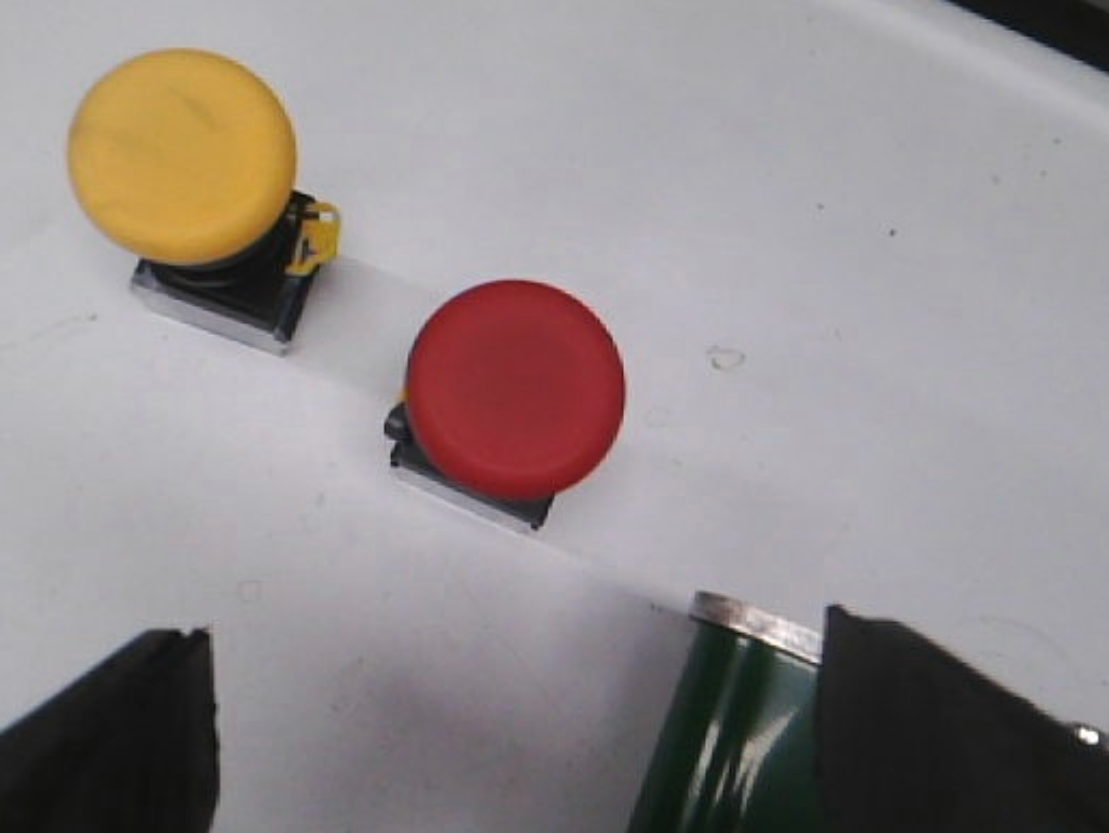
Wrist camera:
(1) Keeping the red button located at (x=516, y=372) where it is, which way must the yellow button located at (x=180, y=141) be moved to reach it, right or left?
Solution: right
(2) Is the red button located at (x=516, y=372) narrow enough to fit between gripper fingers opened all the way to 0.62 in? True or false?
Solution: False
(3) In the image, to move the red button located at (x=516, y=372) to the yellow button located at (x=180, y=141), is the direction down or up?
Solution: up
(4) Considering only width, is the yellow button located at (x=180, y=141) too wide to pass between fingers opened to 0.6 in? True or false?
Solution: True
